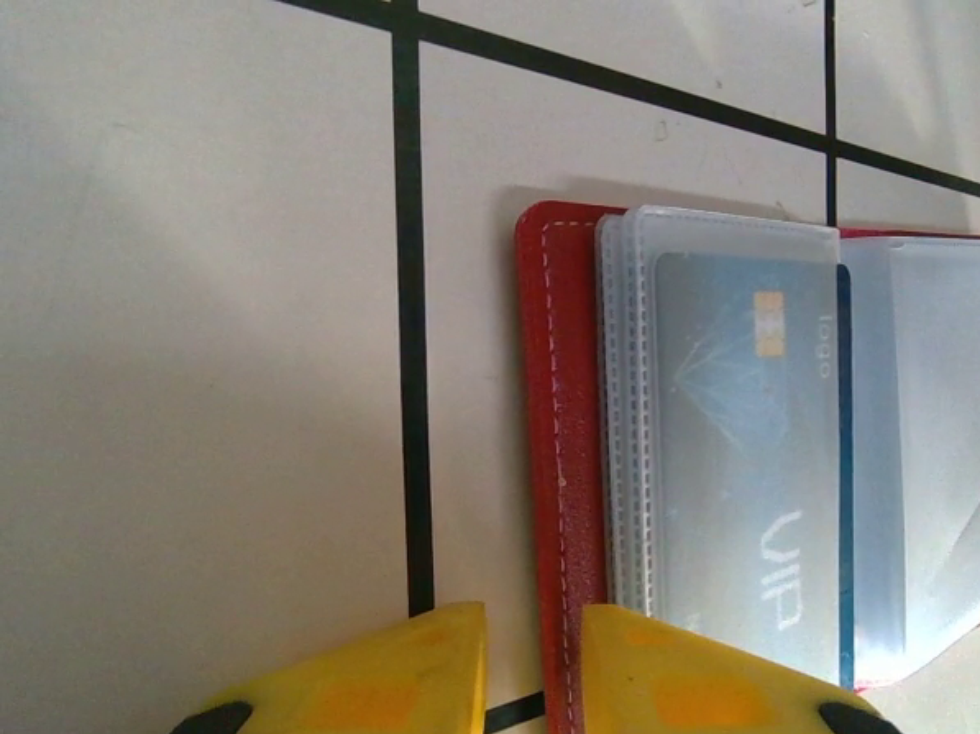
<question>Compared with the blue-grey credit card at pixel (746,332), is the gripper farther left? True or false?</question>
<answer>true</answer>
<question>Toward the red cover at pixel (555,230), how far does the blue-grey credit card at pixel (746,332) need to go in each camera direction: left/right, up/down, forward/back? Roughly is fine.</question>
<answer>left 3 cm, up 1 cm and back 1 cm</answer>
